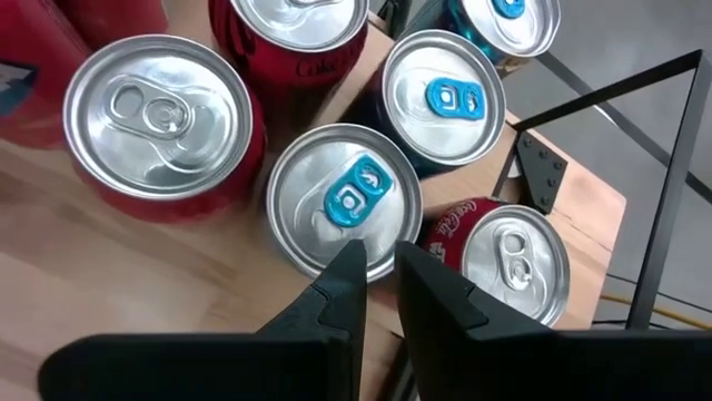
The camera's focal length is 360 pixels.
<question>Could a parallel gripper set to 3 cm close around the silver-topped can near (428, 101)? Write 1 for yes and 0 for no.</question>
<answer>0</answer>
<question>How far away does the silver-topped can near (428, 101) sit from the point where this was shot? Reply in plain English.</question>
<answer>Roughly 12.8 cm.</answer>
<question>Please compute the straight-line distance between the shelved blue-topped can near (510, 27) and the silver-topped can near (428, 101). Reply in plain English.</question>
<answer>Approximately 5.2 cm.</answer>
